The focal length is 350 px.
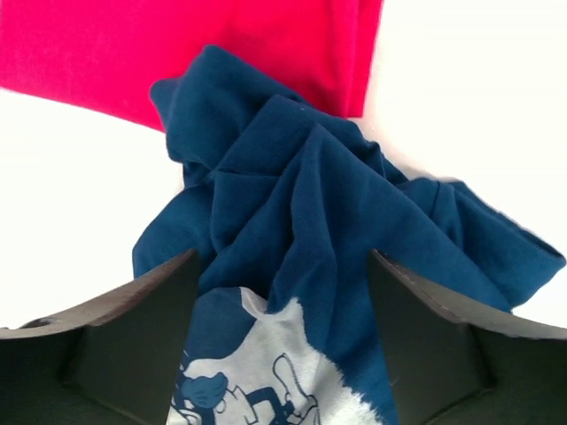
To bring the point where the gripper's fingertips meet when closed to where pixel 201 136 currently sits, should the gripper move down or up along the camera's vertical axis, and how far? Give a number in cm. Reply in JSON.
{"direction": "up", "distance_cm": 5.6}

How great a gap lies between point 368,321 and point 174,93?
13.2 centimetres

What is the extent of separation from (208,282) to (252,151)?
69 millimetres

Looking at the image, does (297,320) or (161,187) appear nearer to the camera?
(297,320)

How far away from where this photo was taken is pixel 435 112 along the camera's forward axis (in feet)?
0.630

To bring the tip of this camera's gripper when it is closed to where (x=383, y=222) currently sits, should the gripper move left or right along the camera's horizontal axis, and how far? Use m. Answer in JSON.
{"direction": "right", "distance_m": 0.044}

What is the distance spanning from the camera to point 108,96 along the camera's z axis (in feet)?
0.632

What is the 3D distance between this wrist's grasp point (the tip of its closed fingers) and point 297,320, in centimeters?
3.2

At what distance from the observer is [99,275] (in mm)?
231

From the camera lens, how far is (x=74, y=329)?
68mm

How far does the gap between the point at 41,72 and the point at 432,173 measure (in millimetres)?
228

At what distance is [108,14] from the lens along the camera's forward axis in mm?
180

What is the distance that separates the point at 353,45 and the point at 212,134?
78mm

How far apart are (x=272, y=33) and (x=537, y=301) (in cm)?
20.1

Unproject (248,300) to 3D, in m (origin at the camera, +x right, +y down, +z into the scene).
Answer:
(-0.017, 0.037, 0.162)

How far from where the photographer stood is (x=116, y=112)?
19.6cm

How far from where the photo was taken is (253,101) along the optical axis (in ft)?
0.504

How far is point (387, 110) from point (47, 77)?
19.4cm

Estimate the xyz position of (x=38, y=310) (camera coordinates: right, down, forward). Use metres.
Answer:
(-0.172, 0.062, 0.243)

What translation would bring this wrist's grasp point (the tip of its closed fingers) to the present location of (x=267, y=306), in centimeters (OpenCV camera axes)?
(-0.7, 2.3, 1.3)

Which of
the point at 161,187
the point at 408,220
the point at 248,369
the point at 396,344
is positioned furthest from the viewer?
the point at 161,187

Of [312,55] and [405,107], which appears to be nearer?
[312,55]

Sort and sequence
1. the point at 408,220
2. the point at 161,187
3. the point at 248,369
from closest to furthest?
the point at 408,220 < the point at 248,369 < the point at 161,187

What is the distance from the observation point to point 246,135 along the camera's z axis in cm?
15.4

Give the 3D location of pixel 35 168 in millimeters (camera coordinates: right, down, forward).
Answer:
(-168, -36, 234)

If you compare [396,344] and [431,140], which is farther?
[431,140]

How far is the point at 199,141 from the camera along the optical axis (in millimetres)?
161
